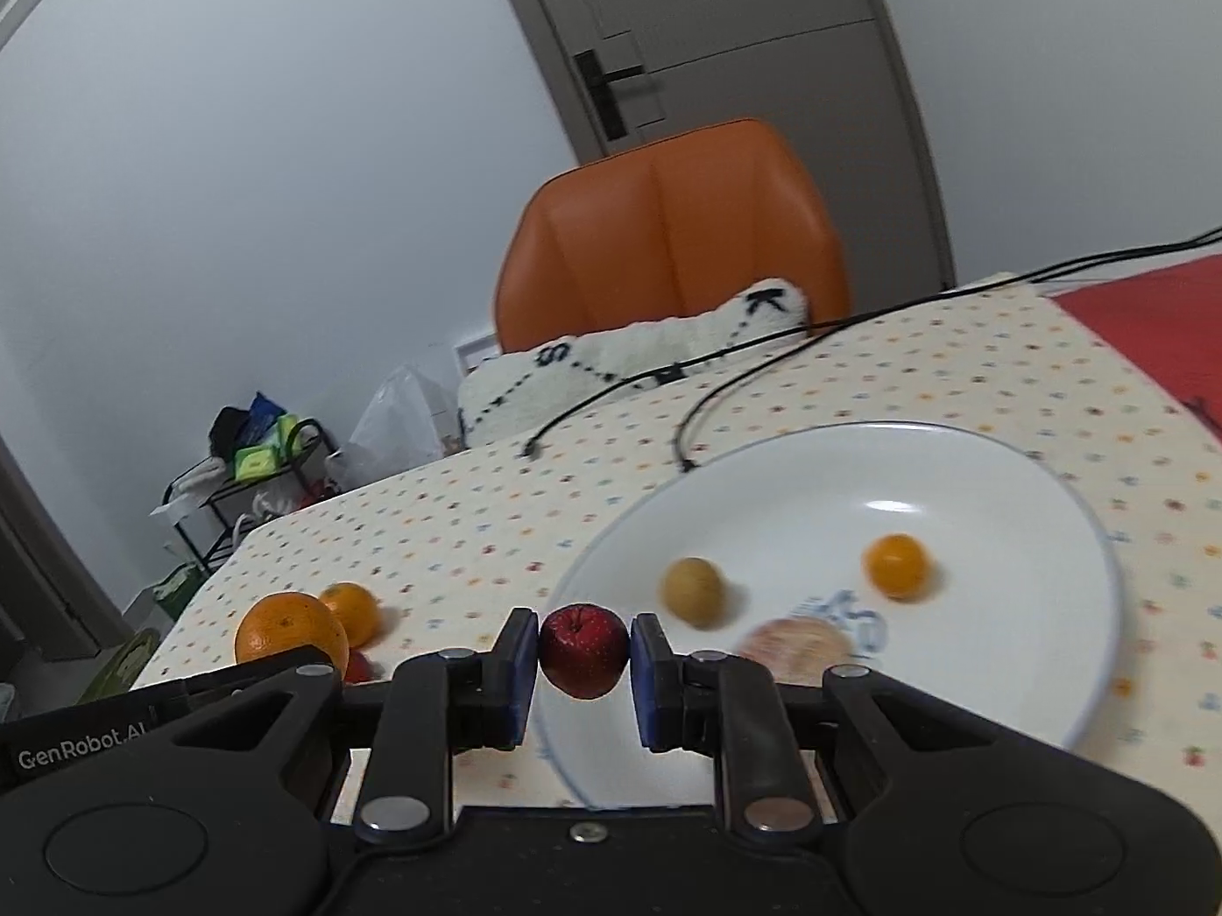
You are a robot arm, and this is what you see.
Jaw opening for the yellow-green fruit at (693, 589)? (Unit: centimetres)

2.9 cm

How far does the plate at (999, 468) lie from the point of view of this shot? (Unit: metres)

0.217 m

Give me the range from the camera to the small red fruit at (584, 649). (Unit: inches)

4.9 in

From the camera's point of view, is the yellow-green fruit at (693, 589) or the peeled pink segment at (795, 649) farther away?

the yellow-green fruit

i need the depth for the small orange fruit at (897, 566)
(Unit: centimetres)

21.8 cm

